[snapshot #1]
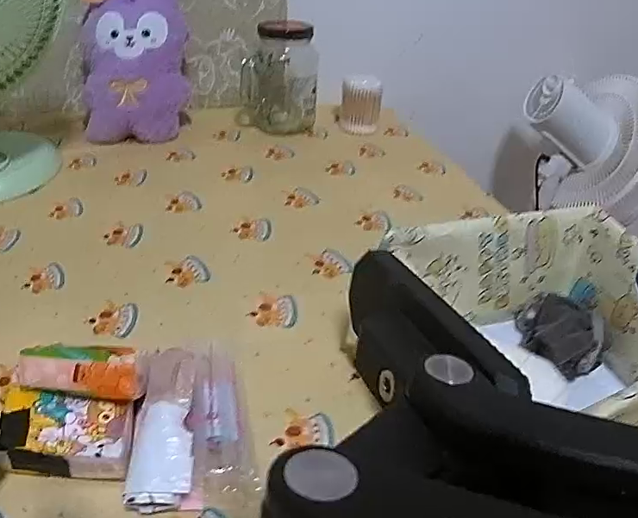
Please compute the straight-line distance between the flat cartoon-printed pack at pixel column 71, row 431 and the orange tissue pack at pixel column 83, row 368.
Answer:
Looks like 3.7 centimeters.
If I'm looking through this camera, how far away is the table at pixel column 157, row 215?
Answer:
Approximately 48.9 centimeters.
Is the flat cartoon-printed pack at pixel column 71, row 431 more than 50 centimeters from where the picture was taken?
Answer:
No.
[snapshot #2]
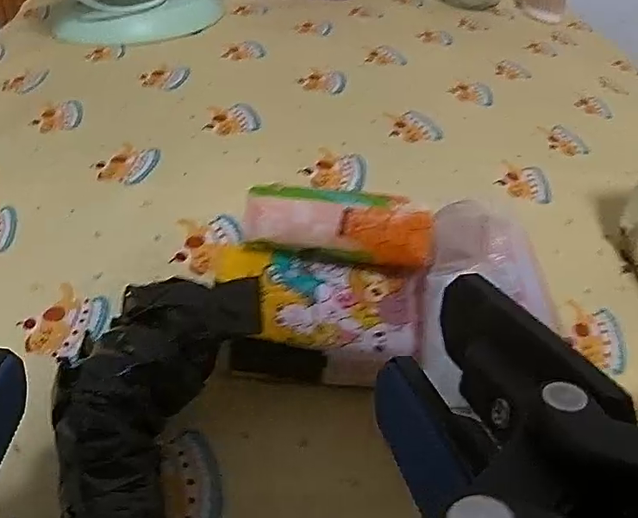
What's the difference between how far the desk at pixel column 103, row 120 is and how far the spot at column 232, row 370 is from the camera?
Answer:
Around 12.8 centimeters deeper.
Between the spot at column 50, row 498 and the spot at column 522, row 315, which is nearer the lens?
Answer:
The spot at column 522, row 315, by the look of it.
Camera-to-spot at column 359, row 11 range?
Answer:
It's 50.7 centimeters away.
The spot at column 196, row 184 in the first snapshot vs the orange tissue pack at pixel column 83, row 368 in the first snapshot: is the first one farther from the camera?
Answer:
Yes.
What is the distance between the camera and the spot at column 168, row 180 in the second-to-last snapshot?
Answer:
That's 55.2 centimeters.
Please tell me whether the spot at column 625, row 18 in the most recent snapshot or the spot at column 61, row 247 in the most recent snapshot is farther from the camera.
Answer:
Looks like the spot at column 625, row 18 in the most recent snapshot.
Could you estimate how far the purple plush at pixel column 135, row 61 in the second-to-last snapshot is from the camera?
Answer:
Looks like 57.9 centimeters.
